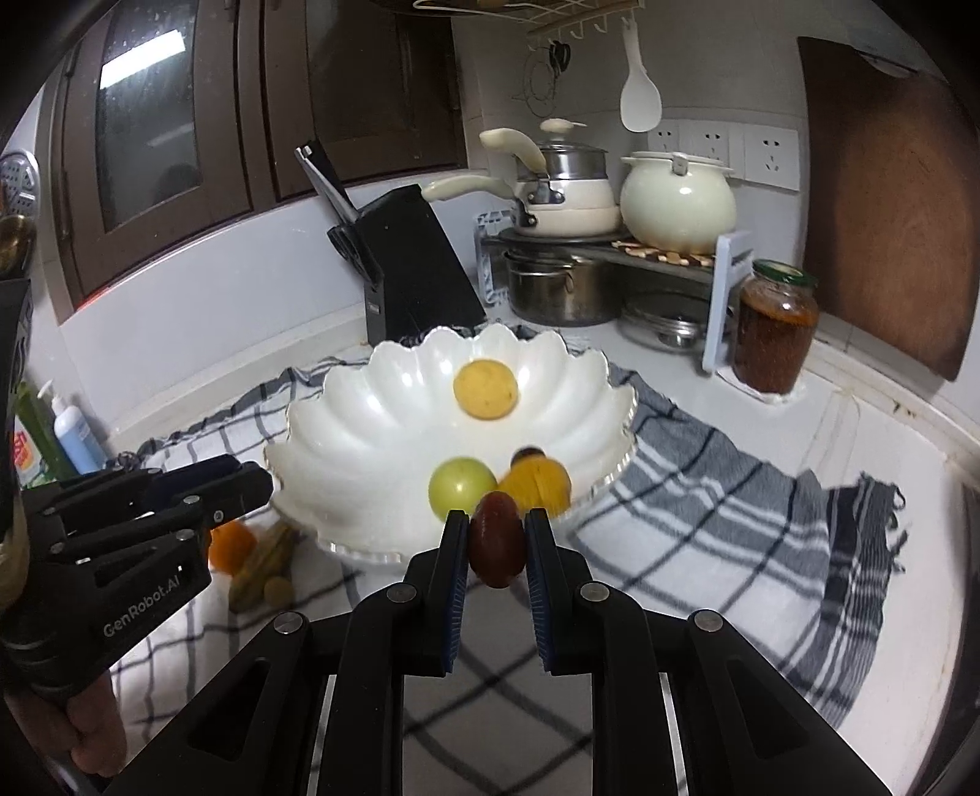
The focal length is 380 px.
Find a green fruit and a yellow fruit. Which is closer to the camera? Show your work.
Green fruit: at (457, 485), depth ≈ 24.0 cm
Yellow fruit: at (484, 385), depth ≈ 33.0 cm
Depths: 24.0 < 33.0
Answer: green fruit
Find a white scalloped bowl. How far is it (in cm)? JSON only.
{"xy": [359, 457], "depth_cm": 32.7}
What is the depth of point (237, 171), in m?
0.39
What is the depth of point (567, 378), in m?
0.34
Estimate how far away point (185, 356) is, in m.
0.42
